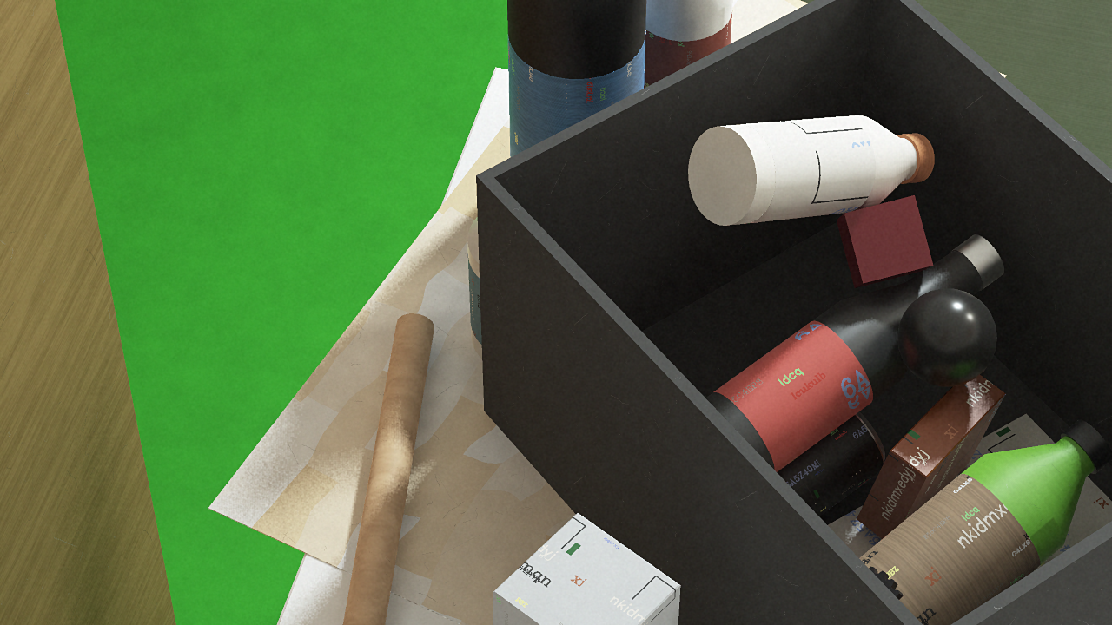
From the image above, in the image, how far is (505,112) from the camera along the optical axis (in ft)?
6.220

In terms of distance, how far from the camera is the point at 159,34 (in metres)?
3.199

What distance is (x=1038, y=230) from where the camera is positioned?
5.373ft

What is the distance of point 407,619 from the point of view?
1623mm

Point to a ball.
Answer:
(947, 337)

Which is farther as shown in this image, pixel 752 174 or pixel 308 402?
pixel 308 402

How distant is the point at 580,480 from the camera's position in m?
1.638

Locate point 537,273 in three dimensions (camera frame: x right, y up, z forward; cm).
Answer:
(-1.1, 2.3, 154.6)

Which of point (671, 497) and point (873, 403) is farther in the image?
point (873, 403)

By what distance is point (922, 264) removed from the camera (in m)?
1.589

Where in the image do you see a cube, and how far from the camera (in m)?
[884,241], 1.589 m

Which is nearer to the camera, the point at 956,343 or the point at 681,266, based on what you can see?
the point at 956,343

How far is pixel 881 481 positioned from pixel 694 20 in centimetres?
35.4

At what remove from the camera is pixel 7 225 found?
200.6 centimetres

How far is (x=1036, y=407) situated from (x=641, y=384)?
34.4 centimetres

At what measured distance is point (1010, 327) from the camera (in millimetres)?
1716

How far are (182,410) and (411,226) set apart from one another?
0.347 metres

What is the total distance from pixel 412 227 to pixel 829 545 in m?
1.654

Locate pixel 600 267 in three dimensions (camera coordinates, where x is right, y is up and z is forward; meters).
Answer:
(0.028, 0.028, 1.684)
